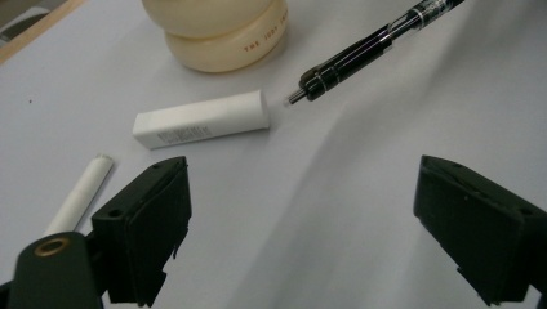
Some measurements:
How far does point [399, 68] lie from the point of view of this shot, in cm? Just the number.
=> 19.6
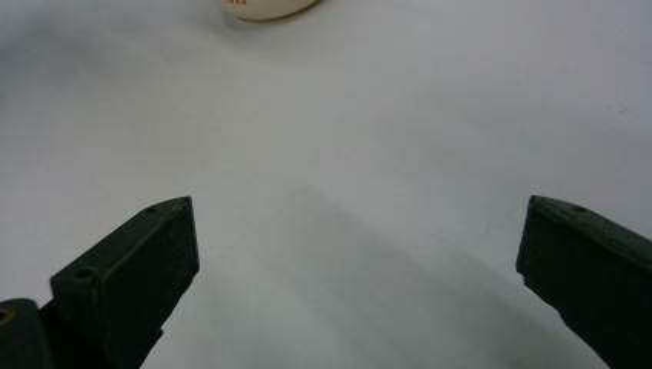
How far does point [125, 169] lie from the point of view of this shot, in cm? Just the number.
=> 18.8
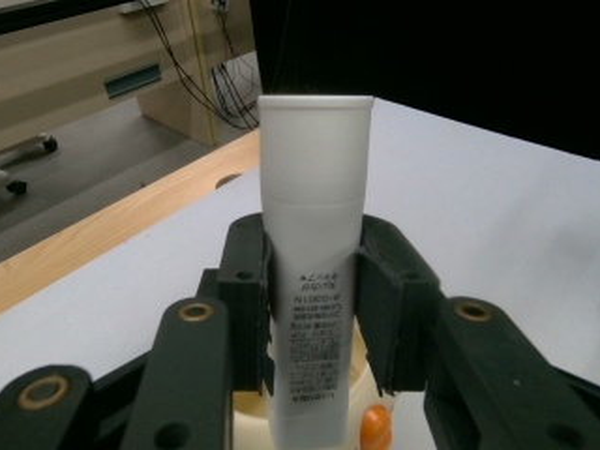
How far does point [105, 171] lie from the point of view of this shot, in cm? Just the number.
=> 162.8
